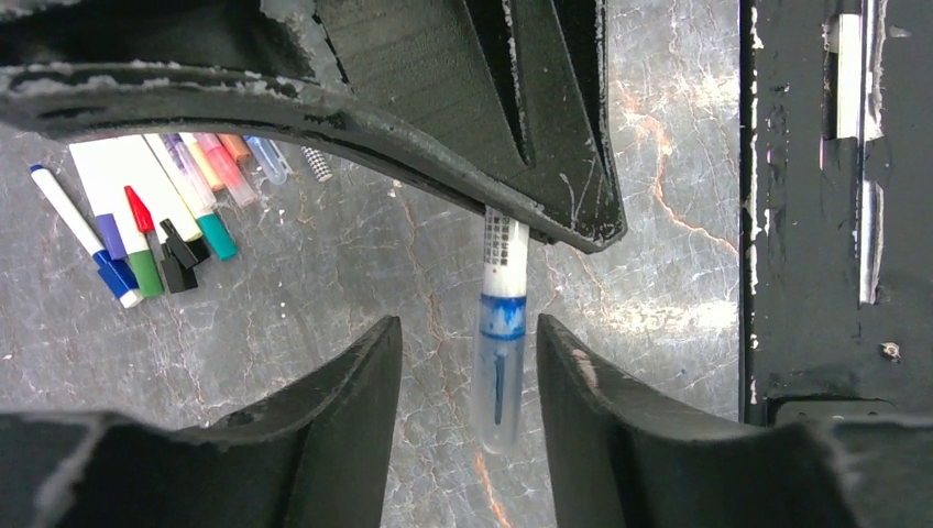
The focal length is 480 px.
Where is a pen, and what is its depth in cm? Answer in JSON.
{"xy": [114, 272], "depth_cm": 31.0}
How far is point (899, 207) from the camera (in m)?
0.274
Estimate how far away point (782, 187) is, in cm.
28.2
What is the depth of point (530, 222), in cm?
11.0
